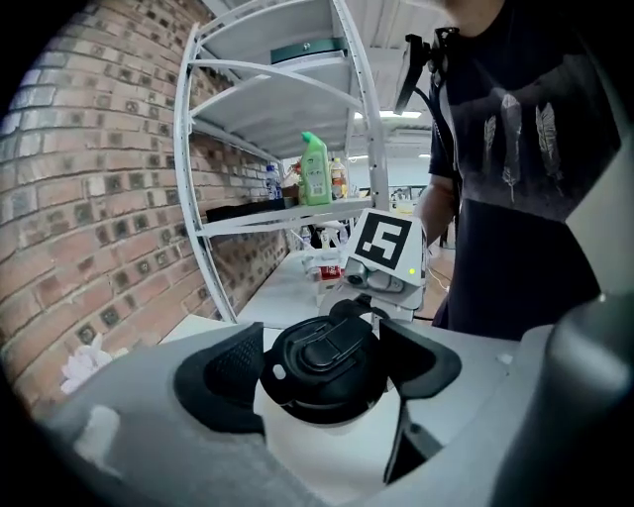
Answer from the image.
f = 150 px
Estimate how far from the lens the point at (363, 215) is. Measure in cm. 16.6
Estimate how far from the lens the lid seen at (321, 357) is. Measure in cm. 8.6
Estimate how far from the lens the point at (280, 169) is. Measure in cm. 123.4
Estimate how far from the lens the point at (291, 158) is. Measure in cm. 123.0
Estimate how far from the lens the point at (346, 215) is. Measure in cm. 35.0
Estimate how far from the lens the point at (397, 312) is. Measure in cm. 14.4
